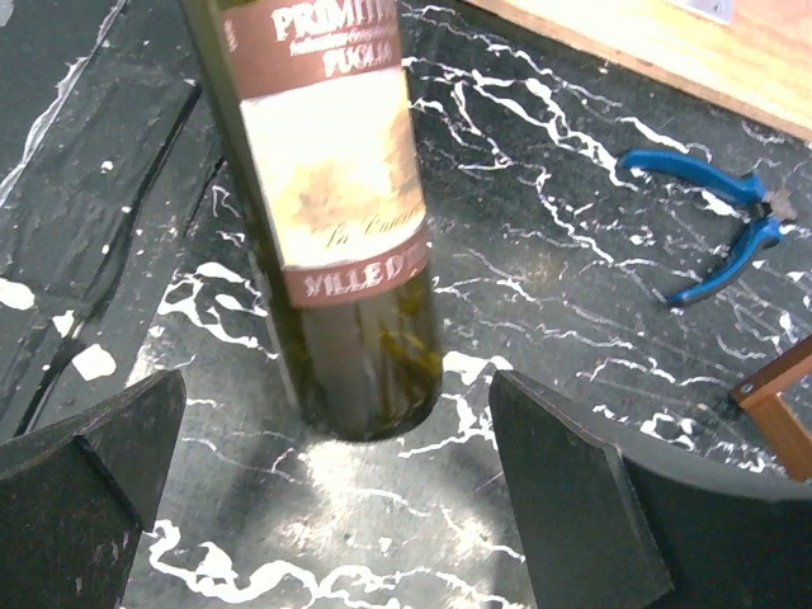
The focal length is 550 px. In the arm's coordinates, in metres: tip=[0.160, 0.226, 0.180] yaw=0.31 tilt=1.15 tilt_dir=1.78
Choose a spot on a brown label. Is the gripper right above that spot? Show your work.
Brown label: pixel (302, 43)
Going straight down, the gripper lands at: (266, 422)
Offset right in the picture ≈ -0.012 m, after correcting for the viewing angle (in raw pixels, the point is right of the landing spot)
Offset up in the picture ≈ 0.101 m
Picture right, in the arm's axes = (cos(yaw), sin(yaw)) = (cos(0.31), sin(0.31)) = (0.952, 0.305)
Picture up, in the arm's axes = (-sin(yaw), cos(yaw)) = (-0.305, 0.952)
Move = offset right × picture right + offset up × picture up = -0.012 × (0.952, 0.305) + 0.101 × (-0.305, 0.952) = (-0.042, 0.092) m
Goal = tip + move = (0.160, 0.226) + (-0.042, 0.092) = (0.118, 0.318) m
Distance to move = √((-0.042)² + 0.092²) = 0.101 m
Lined up (within 0.02 m)? 0.101 ≥ 0.02, so no
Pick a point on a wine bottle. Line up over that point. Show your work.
Wine bottle: pixel (306, 88)
Going straight down, the gripper lands at: (266, 422)
Offset right in the picture ≈ -0.009 m, after correcting for the viewing angle (in raw pixels, the point is right of the landing spot)
Offset up in the picture ≈ 0.091 m
Picture right, in the arm's axes = (cos(yaw), sin(yaw)) = (cos(0.31), sin(0.31)) = (0.952, 0.305)
Picture up, in the arm's axes = (-sin(yaw), cos(yaw)) = (-0.305, 0.952)
Move = offset right × picture right + offset up × picture up = -0.009 × (0.952, 0.305) + 0.091 × (-0.305, 0.952) = (-0.036, 0.084) m
Goal = tip + move = (0.160, 0.226) + (-0.036, 0.084) = (0.124, 0.310) m
Distance to move = √((-0.036)² + 0.084²) = 0.091 m
Lined up already (within 0.02 m)? 0.091 ≥ 0.02, so no
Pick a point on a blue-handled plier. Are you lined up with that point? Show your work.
Blue-handled plier: pixel (742, 190)
Going straight down, the gripper lands at: (266, 422)
Offset right in the picture ≈ 0.342 m
Offset up in the picture ≈ 0.167 m
Picture right, in the arm's axes = (cos(yaw), sin(yaw)) = (cos(0.31), sin(0.31)) = (0.952, 0.305)
Picture up, in the arm's axes = (-sin(yaw), cos(yaw)) = (-0.305, 0.952)
Move = offset right × picture right + offset up × picture up = 0.342 × (0.952, 0.305) + 0.167 × (-0.305, 0.952) = (0.275, 0.263) m
Goal = tip + move = (0.160, 0.226) + (0.275, 0.263) = (0.435, 0.489) m
Distance to move = √(0.275² + 0.263²) = 0.381 m
Lined up (within 0.02 m)? 0.381 ≥ 0.02, so no
